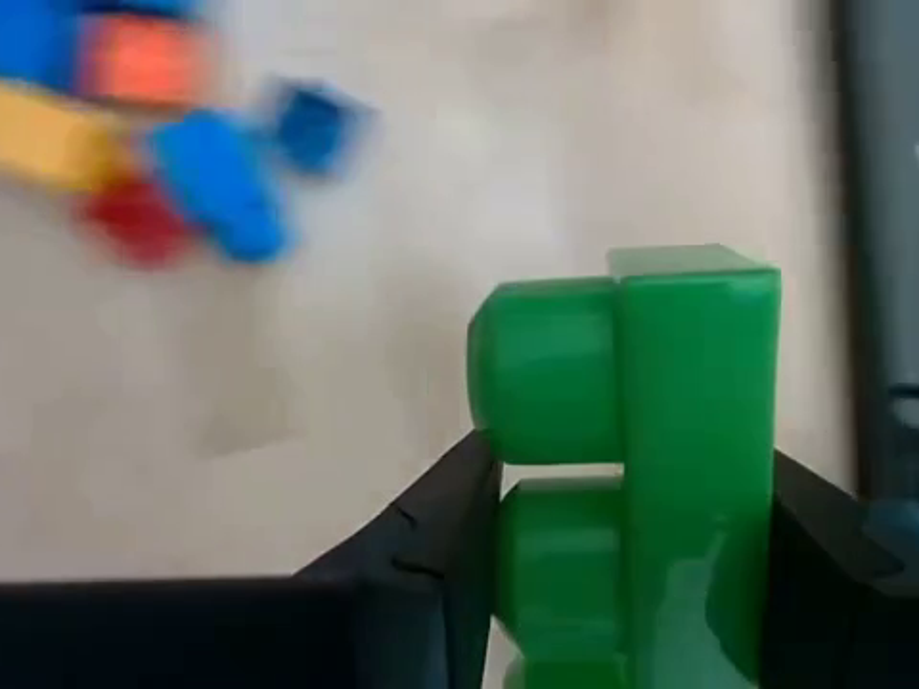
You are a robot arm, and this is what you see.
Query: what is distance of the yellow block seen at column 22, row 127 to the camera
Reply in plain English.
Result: 23.6 cm from the camera.
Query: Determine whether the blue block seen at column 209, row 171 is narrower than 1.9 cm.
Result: No.
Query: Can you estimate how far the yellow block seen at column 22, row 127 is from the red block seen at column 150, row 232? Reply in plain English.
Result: Close to 5.5 cm.
